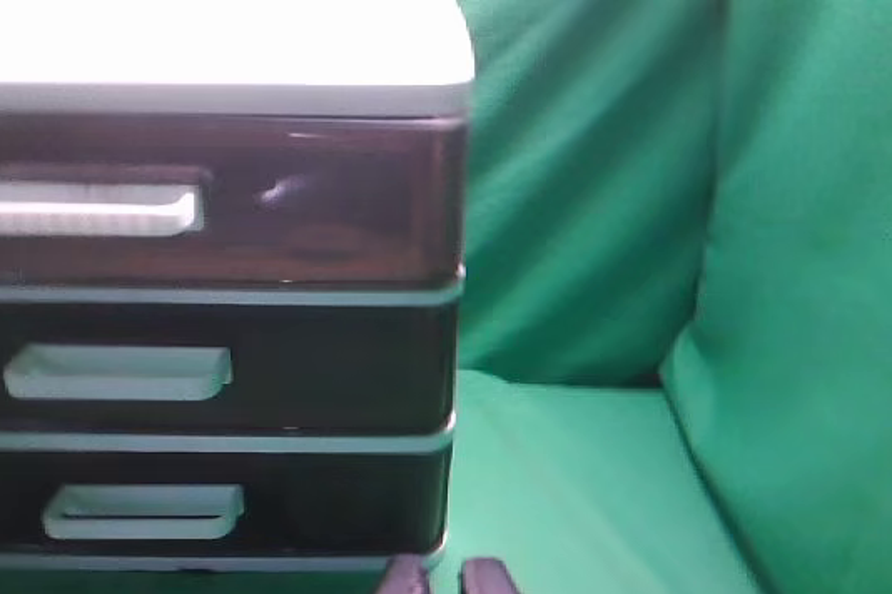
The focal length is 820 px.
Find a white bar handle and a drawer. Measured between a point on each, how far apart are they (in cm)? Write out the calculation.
White bar handle: at (69, 209), depth ≈ 35.1 cm
Drawer: at (189, 199), depth ≈ 35.7 cm
Difference in the image plane ≈ 4.9 cm
Depth difference = 35.7 − 35.1 = 0.6 cm
Distance = √(difference in the image plane² + depth difference²) = √(4.9² + 0.6²) = 4.9 cm
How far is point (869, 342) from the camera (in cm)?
46.4
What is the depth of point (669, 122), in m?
0.647
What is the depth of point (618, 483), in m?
0.606
